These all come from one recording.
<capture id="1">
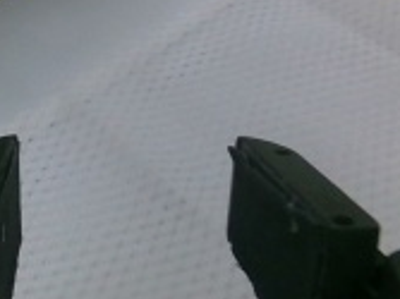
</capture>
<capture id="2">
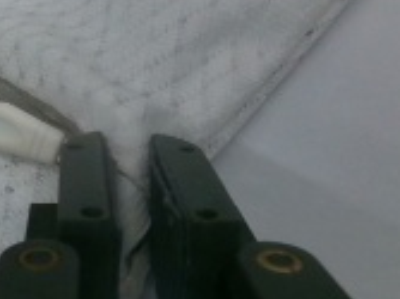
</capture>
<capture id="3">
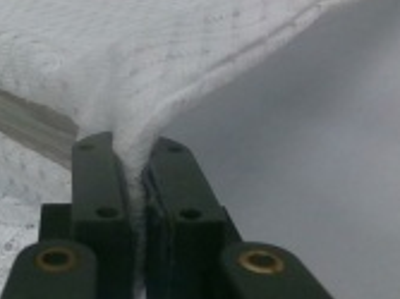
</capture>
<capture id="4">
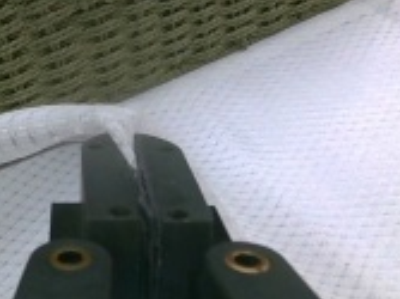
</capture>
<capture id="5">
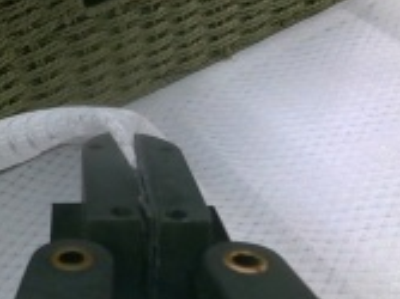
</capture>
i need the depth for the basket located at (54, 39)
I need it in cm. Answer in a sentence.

From the lens, the basket located at (54, 39) is about 27.6 centimeters away.

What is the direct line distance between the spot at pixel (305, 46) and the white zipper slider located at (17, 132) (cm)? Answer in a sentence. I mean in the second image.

Between the spot at pixel (305, 46) and the white zipper slider located at (17, 132), the distance is 6.0 centimeters.

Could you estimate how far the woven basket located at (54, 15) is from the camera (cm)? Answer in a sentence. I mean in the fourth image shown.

Measured from the camera, the woven basket located at (54, 15) is 26.4 centimeters away.

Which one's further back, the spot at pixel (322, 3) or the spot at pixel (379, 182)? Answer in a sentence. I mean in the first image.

When the spot at pixel (322, 3) and the spot at pixel (379, 182) are compared by camera distance, the farther is the spot at pixel (322, 3).

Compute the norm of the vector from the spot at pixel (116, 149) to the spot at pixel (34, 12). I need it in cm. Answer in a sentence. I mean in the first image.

From the spot at pixel (116, 149) to the spot at pixel (34, 12) it is 11.2 centimeters.

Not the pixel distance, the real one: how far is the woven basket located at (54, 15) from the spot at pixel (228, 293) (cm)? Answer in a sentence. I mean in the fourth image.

The distance of the woven basket located at (54, 15) from the spot at pixel (228, 293) is about 22.9 centimeters.

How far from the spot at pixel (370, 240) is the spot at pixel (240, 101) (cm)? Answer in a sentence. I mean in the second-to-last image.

The actual distance between the spot at pixel (240, 101) and the spot at pixel (370, 240) is close to 10.9 centimeters.

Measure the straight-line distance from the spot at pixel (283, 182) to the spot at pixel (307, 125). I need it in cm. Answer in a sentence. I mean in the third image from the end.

The vector from the spot at pixel (283, 182) to the spot at pixel (307, 125) has a length of 2.6 centimeters.

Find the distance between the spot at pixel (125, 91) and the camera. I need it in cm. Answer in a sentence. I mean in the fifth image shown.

The z-distance from the camera to the spot at pixel (125, 91) is 32.6 centimeters.

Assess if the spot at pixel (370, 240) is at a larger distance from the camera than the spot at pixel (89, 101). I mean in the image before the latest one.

no

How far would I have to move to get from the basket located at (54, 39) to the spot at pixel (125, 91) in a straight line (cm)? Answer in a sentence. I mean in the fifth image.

Between the basket located at (54, 39) and the spot at pixel (125, 91), the distance is 6.5 centimeters.

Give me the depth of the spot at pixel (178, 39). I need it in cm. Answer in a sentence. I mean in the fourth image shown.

Along the camera's viewing axis, the spot at pixel (178, 39) is 32.5 centimeters out.

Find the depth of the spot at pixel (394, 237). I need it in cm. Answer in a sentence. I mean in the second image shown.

The estimated depth of the spot at pixel (394, 237) from the camera is 12.4 centimeters.

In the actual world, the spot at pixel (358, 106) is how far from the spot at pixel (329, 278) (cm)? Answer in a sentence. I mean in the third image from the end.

The estimated distance from the spot at pixel (329, 278) to the spot at pixel (358, 106) is 6.8 centimeters.

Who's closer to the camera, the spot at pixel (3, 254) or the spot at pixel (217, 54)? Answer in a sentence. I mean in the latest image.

Looking at the spot at pixel (3, 254) and the spot at pixel (217, 54), what sits nearer the lens is the spot at pixel (3, 254).

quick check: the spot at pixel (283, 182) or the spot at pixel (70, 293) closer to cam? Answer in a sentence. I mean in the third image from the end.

Checking the spot at pixel (283, 182) against the spot at pixel (70, 293), the one with less depth is the spot at pixel (70, 293).

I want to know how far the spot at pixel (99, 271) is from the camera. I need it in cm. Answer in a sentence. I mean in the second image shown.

The depth of the spot at pixel (99, 271) is 7.5 centimeters.

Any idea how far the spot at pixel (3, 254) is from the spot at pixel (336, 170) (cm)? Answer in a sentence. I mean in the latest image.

A straight line from the spot at pixel (3, 254) to the spot at pixel (336, 170) would be 17.7 centimeters long.

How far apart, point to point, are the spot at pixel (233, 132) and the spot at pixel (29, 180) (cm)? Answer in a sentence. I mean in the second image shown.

The vector from the spot at pixel (233, 132) to the spot at pixel (29, 180) has a length of 4.0 centimeters.

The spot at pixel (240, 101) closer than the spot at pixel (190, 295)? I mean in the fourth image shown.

no

